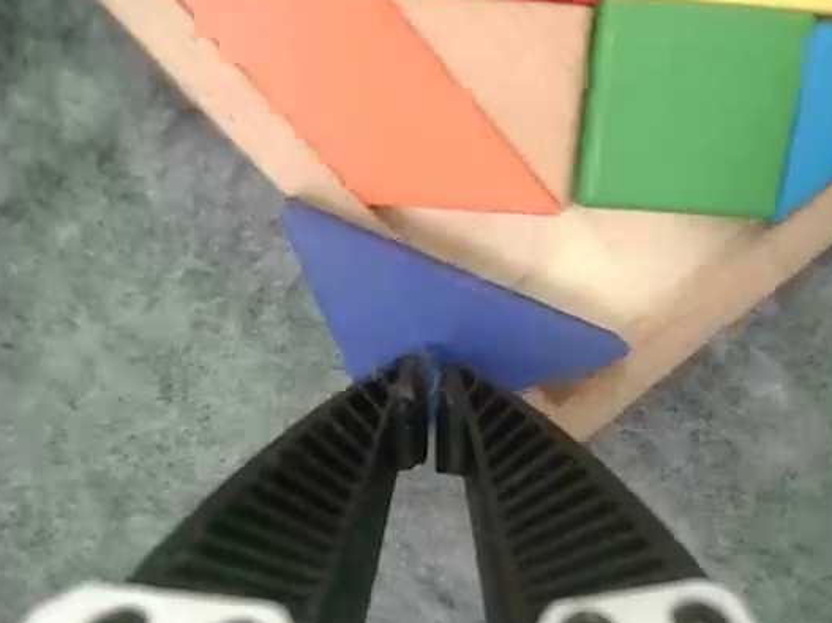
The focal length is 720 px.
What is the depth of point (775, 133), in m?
0.123
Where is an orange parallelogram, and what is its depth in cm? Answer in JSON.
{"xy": [378, 106], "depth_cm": 11.9}
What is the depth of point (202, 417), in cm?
14.1
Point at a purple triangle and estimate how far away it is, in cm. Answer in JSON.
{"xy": [423, 306], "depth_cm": 12.1}
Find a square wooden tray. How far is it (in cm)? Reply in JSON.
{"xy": [709, 319], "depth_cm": 13.5}
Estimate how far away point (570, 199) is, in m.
0.126
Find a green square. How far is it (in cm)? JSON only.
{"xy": [685, 106], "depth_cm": 12.0}
